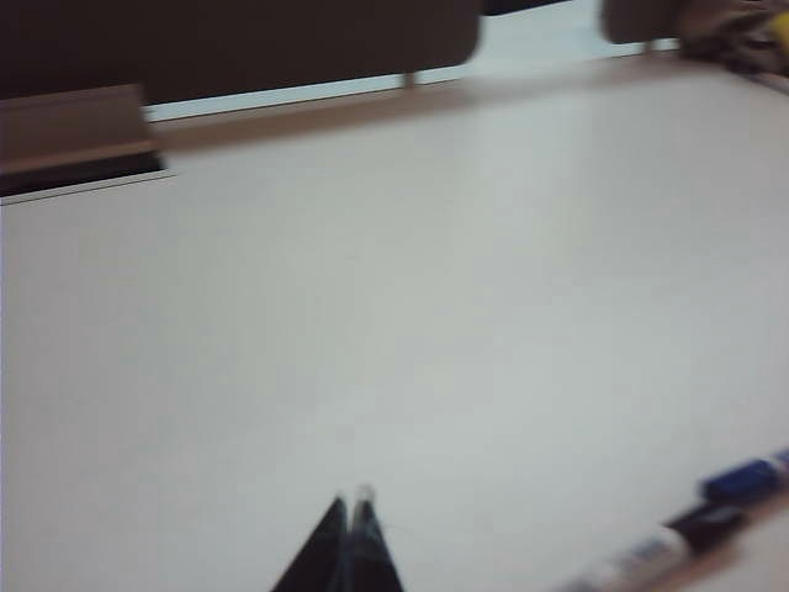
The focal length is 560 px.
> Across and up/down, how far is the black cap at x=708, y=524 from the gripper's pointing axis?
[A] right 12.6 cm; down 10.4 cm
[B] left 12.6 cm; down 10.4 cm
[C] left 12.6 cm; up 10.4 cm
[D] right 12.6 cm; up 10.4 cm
[A] right 12.6 cm; down 10.4 cm
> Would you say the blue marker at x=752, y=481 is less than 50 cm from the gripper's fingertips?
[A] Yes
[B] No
[A] Yes
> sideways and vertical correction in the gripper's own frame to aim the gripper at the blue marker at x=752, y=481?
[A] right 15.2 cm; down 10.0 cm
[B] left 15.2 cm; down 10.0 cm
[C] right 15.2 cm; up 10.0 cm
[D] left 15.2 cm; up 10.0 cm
[A] right 15.2 cm; down 10.0 cm
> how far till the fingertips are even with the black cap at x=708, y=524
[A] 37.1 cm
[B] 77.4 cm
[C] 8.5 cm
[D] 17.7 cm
[C] 8.5 cm
